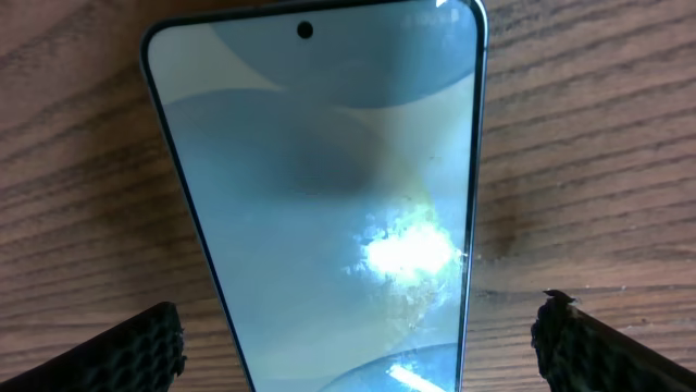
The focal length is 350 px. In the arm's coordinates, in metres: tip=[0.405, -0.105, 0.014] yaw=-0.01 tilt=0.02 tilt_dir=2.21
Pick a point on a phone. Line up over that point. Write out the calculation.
Phone: at (318, 96)
Where the gripper would land: (346, 292)
Offset right in the image ~ -0.006 m
Offset up in the image ~ 0.057 m
Image right, in the arm's axes = (cos(yaw), sin(yaw)) = (cos(-0.01), sin(-0.01)) = (1.000, -0.010)
Image up, in the arm's axes = (-sin(yaw), cos(yaw)) = (0.010, 1.000)
Move = offset right * image right + offset up * image up = -0.006 * (1.000, -0.010) + 0.057 * (0.010, 1.000) = (-0.005, 0.057) m
Goal = tip + move = (0.405, -0.105) + (-0.005, 0.057) = (0.400, -0.048) m
Length of the move = sqrt((-0.005)**2 + 0.057**2) = 0.057 m
Already lined up (within 0.02 m)? 0.057 >= 0.02, so no
